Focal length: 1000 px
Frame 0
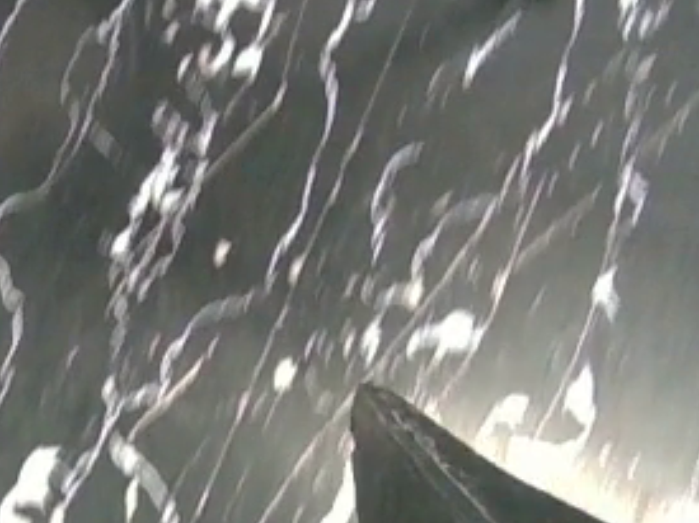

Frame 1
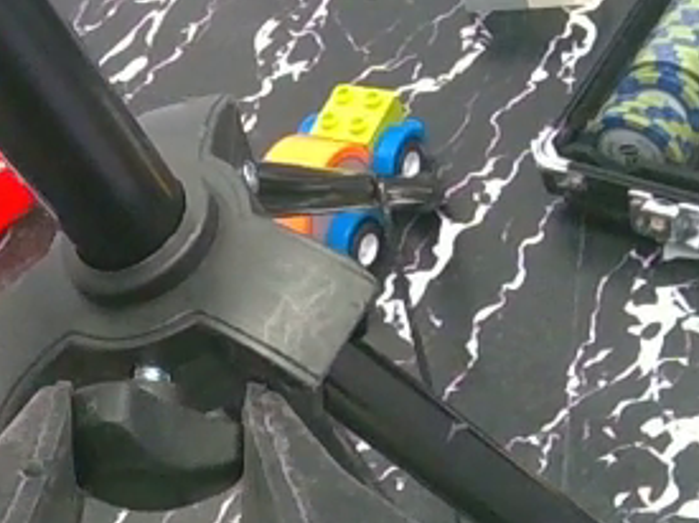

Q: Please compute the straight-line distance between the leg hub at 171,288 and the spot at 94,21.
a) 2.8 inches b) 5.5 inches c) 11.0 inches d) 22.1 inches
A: d
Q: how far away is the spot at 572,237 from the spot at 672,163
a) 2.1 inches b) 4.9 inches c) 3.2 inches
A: a
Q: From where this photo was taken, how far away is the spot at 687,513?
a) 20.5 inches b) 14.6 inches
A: b
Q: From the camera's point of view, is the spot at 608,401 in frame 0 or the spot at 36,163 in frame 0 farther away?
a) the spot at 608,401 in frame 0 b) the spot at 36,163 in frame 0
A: b
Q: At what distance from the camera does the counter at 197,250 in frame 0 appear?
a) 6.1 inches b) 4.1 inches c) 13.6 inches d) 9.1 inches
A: c
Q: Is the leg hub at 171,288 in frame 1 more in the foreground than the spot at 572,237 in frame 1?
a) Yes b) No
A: a
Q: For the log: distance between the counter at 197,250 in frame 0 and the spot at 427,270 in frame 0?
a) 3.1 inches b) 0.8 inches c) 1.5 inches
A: a
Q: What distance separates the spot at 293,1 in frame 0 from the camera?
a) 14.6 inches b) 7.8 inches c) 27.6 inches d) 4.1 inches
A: a
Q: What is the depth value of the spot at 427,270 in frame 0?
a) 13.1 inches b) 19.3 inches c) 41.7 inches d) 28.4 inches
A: a
